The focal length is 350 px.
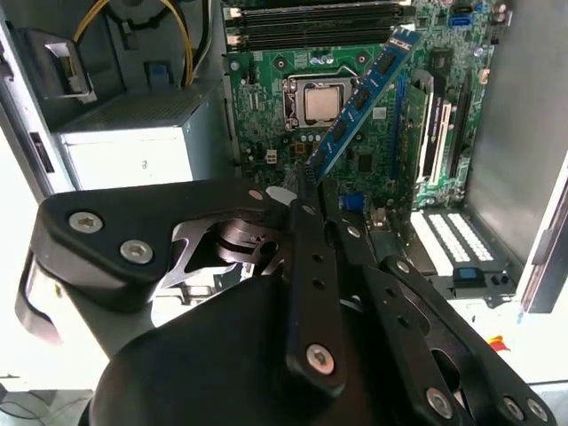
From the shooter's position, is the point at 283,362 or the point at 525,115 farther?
the point at 525,115

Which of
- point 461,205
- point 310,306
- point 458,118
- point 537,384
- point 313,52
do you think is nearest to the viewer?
point 310,306

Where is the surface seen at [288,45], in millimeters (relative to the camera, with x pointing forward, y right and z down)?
(315, 5, -148)

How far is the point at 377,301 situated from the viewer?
0.090 meters

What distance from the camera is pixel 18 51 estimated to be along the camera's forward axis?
19.0 cm

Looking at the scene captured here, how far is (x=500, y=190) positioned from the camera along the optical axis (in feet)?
1.065

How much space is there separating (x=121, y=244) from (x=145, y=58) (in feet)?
1.045

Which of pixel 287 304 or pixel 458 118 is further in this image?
pixel 458 118

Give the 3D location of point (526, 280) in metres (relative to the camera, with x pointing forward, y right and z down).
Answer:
(0.257, 0.180, 0.052)

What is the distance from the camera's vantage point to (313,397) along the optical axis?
0.061 m

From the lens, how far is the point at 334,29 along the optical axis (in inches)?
12.03

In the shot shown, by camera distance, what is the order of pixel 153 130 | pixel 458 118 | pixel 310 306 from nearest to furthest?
pixel 310 306 < pixel 153 130 < pixel 458 118

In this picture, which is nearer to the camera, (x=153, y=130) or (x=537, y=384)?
(x=153, y=130)

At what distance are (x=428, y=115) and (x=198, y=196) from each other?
23.5cm

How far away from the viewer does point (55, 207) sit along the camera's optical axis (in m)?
0.074

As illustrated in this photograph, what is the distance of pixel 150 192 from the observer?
0.093m

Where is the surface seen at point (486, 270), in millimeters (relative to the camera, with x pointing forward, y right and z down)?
(306, 179, 53)

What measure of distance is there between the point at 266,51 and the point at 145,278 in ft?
0.973

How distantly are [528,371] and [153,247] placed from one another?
2.043ft

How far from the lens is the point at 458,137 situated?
35.2cm

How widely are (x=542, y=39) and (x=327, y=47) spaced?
0.542 ft

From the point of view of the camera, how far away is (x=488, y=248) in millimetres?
332

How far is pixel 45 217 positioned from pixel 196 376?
0.145ft
